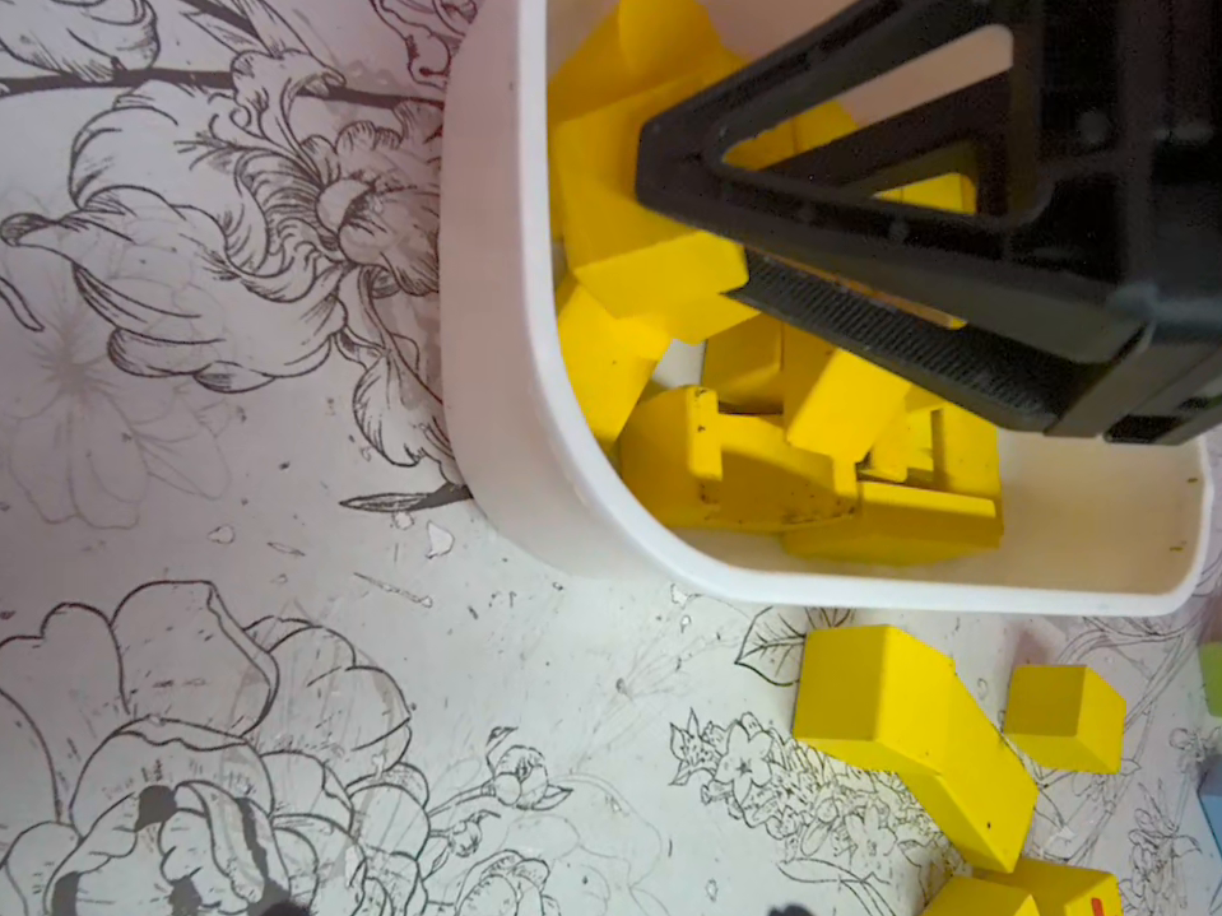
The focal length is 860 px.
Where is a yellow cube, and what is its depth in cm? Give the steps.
Pixel: (1065, 715)
Opposite edges: (1060, 768), (1068, 667)
Apparent size = √((1068 − 1060)² + (768 − 667)²) = 101 px
True size ≈ 3.2 cm
Distance from the camera = focal length × true size / apparent size = 860 × 3.2 / 101 = 27.2 cm
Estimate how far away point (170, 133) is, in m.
0.18
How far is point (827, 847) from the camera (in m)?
0.24
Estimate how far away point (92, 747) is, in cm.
15.7
